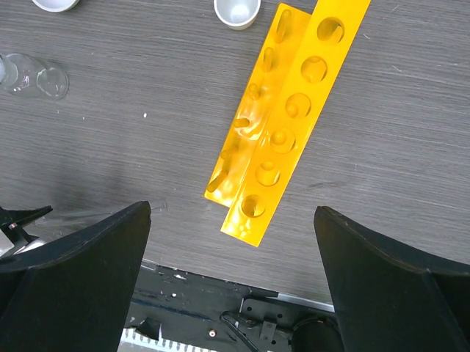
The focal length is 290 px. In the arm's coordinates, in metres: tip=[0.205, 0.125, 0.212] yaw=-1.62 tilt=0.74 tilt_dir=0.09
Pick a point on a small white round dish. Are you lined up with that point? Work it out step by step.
Small white round dish: at (237, 14)
Spot straight below the gripper: (247, 179)
Offset right in the picture ≈ -0.021 m
Offset up in the picture ≈ 0.171 m
Picture right, in the arm's axes = (cos(yaw), sin(yaw)) = (cos(-1.62), sin(-1.62)) = (-0.049, -0.999)
Picture up, in the arm's axes = (-sin(yaw), cos(yaw)) = (0.999, -0.049)
Move = offset right × picture right + offset up × picture up = -0.021 × (-0.049, -0.999) + 0.171 × (0.999, -0.049) = (0.172, 0.013) m
Goal = tip + move = (0.205, 0.125) + (0.172, 0.013) = (0.377, 0.138) m
Distance to move = √(0.172² + 0.013²) = 0.172 m
Lined up (within 0.02 m)? 0.172 ≥ 0.02, so no
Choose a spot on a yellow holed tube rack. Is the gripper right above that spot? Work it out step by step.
Yellow holed tube rack: at (335, 21)
Spot straight below the gripper: (247, 179)
Offset right in the picture ≈ 0.068 m
Offset up in the picture ≈ 0.130 m
Picture right, in the arm's axes = (cos(yaw), sin(yaw)) = (cos(-1.62), sin(-1.62)) = (-0.049, -0.999)
Picture up, in the arm's axes = (-sin(yaw), cos(yaw)) = (0.999, -0.049)
Move = offset right × picture right + offset up × picture up = 0.068 × (-0.049, -0.999) + 0.130 × (0.999, -0.049) = (0.127, -0.074) m
Goal = tip + move = (0.205, 0.125) + (0.127, -0.074) = (0.332, 0.051) m
Distance to move = √(0.127² + (-0.074)²) = 0.147 m
Lined up (within 0.02 m)? 0.147 ≥ 0.02, so no
